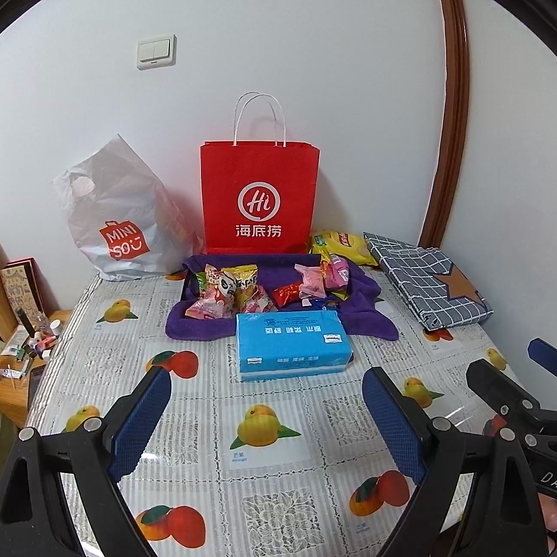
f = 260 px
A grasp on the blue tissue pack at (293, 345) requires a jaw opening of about 9 centimeters.
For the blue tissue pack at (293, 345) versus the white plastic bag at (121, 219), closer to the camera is the blue tissue pack.
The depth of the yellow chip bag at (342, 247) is 62 centimeters.
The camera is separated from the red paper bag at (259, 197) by 50 centimeters.
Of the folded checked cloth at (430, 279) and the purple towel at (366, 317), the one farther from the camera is the folded checked cloth.
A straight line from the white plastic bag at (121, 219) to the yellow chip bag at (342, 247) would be 49 centimeters long.
